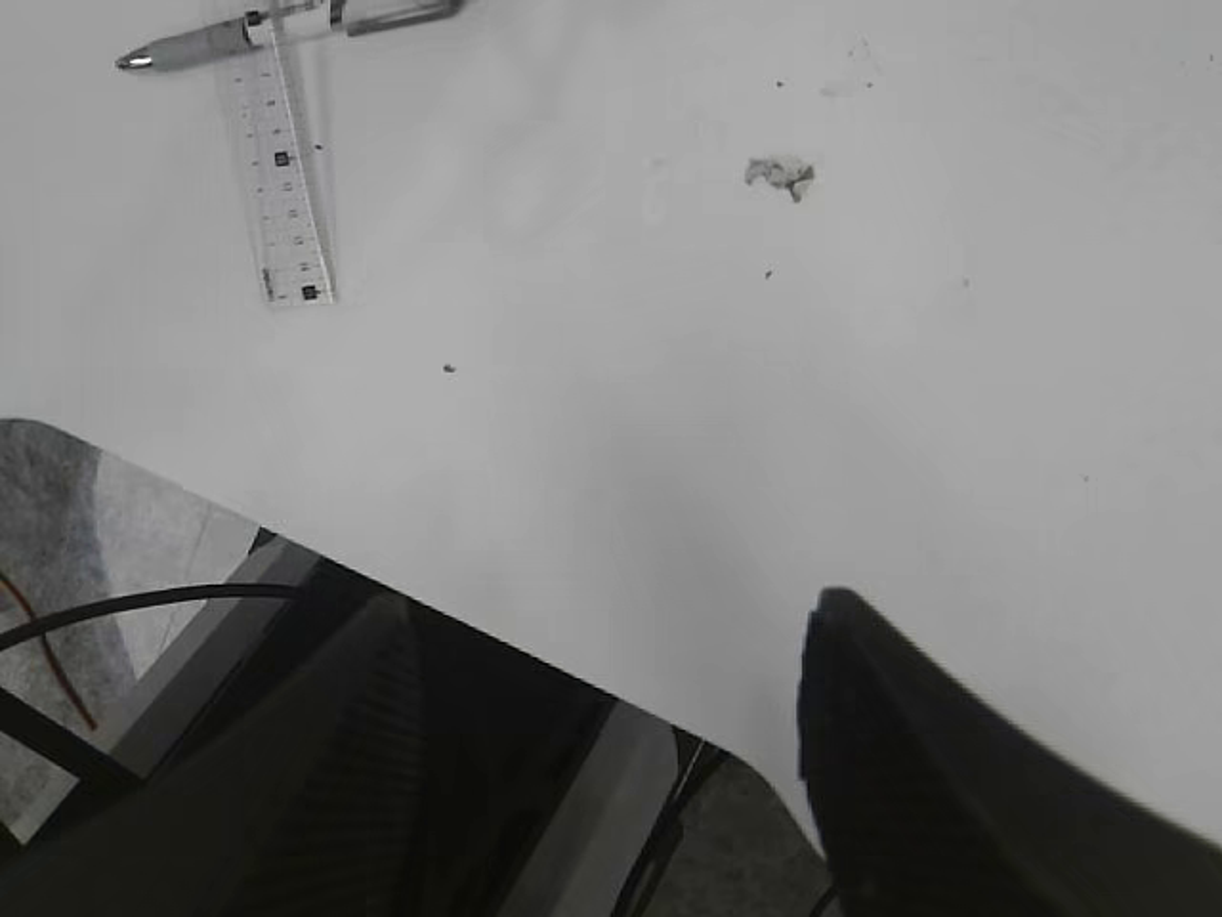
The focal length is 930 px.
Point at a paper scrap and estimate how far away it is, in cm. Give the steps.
Location: (779, 174)
Edge pixels: (748, 162), (809, 186)
Apparent size = √((809 − 748)² + (186 − 162)²) = 66 px
True size ≈ 2.3 cm
Distance = focal length × true size ÷ apparent size = 930 × 2.3 ÷ 66 = 32.4 cm
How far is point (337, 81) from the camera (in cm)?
35.3
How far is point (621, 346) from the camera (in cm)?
34.8
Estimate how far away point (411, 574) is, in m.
0.366
